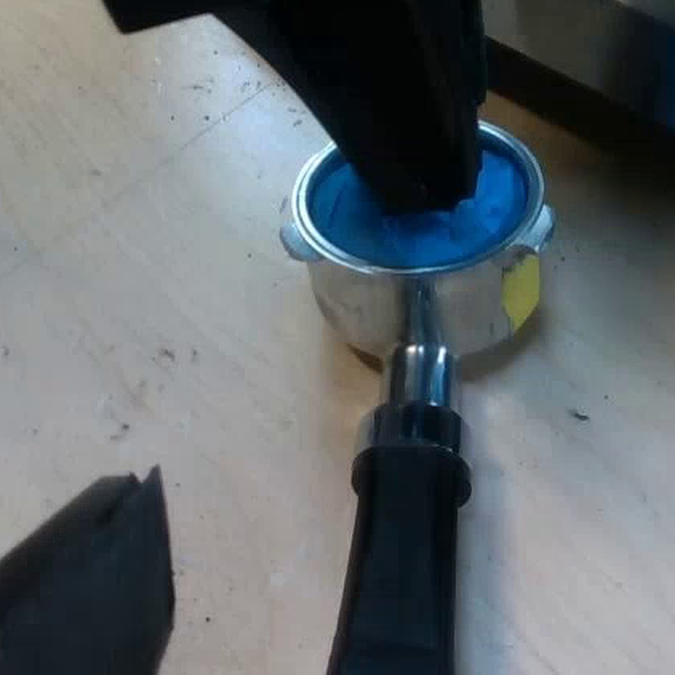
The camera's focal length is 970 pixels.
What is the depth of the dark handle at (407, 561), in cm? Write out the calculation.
Real size ≈ 2.0 cm
Edge pixels: (351, 557), (454, 566)
Size in pixels = √((454 − 351)² + (566 − 557)²) = 103 px
Depth = focal length × real size / size in pixels = 970 × 2.0 / 103 = 18.8 cm
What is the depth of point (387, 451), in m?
0.204
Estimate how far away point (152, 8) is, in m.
0.125
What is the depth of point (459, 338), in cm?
23.7
